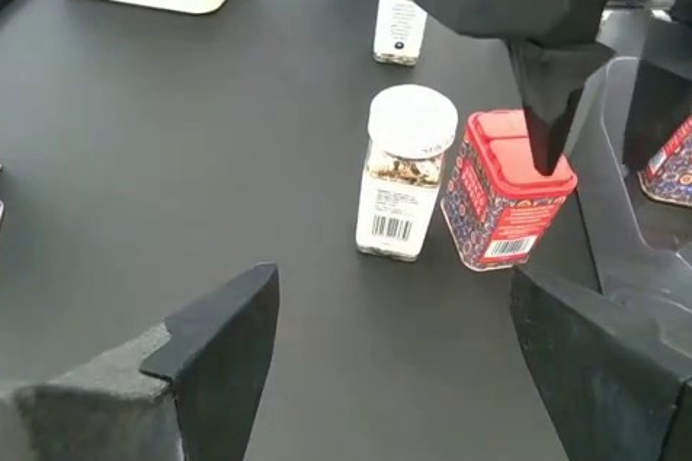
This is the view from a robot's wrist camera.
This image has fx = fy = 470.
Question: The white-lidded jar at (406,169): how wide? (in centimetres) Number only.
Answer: 4.2

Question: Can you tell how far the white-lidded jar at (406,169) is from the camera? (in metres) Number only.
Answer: 0.245

